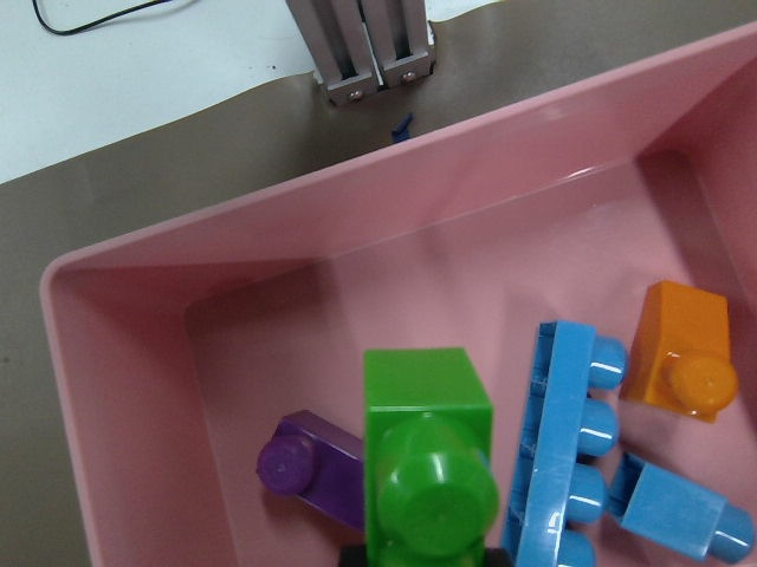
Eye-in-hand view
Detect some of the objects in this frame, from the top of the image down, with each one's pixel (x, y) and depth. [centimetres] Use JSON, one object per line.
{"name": "blue toy block", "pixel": [401, 132], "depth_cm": 32.6}
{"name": "pink plastic bin", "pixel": [179, 346], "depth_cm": 31.6}
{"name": "orange toy block", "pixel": [679, 363], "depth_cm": 23.3}
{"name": "purple toy block", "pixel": [308, 456], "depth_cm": 25.1}
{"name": "blue toy block", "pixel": [549, 489], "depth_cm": 25.3}
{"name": "blue toy block", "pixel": [664, 507], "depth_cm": 24.6}

